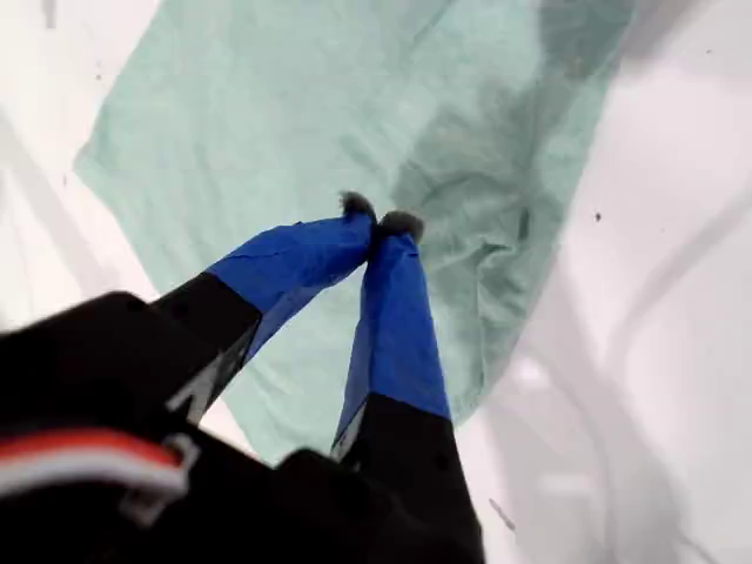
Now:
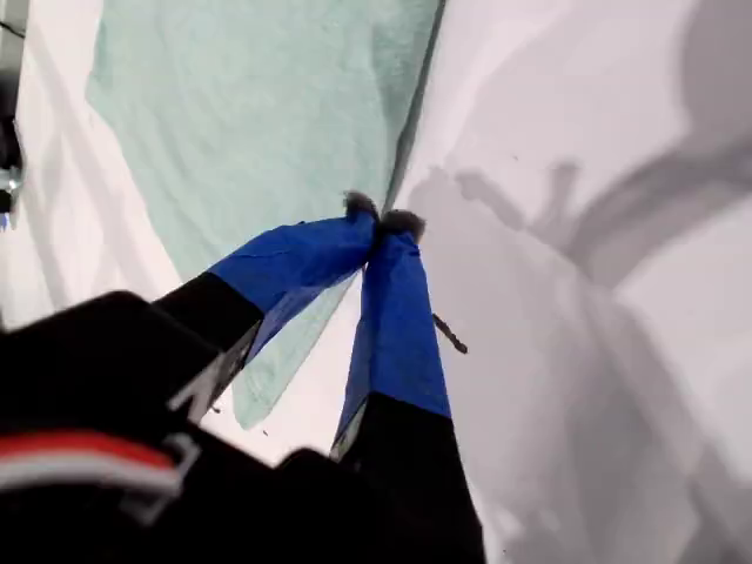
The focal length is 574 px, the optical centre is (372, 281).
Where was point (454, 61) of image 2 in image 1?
[548, 305]
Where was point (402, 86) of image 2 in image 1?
[508, 309]
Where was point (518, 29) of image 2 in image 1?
[601, 308]
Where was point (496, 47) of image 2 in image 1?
[583, 311]
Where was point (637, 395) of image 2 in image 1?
[635, 535]
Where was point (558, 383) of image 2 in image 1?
[585, 518]
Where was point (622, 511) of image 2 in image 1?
out of view
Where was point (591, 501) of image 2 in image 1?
out of view
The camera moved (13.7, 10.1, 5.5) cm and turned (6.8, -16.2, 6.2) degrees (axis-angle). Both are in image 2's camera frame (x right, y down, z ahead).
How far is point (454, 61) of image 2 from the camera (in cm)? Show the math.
Match in image 1: (548, 305)
Lens distortion: small
Without the rotation = (548, 305) rotated by (-6.8, 16.2, -6.2) degrees = (757, 351)
Shift in x = 757 − 454 = 303 px
Pixels from centre = 757 − 372 = 385 px
Depth = (focal length × move right − pixels from centre × move ahead) ÷ shift = (574 × 13.7 − 385 × 5.5) ÷ 303 = (7863.8 − 2117.5) ÷ 303 = 5746.3 ÷ 303 = 19.0 cm
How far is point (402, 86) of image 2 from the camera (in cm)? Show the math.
Match in image 1: (508, 309)
Lens distortion: small
Without the rotation = (508, 309) rotated by (-6.8, 16.2, -6.2) degrees = (707, 359)
Shift in x = 707 − 402 = 305 px
Pixels from centre = 707 − 372 = 335 px
Depth = (focal length × move right − pixels from centre × move ahead) ÷ shift = (574 × 13.7 − 335 × 5.5) ÷ 305 = (7863.8 − 1842.5) ÷ 305 = 6021.3 ÷ 305 = 19.7 cm
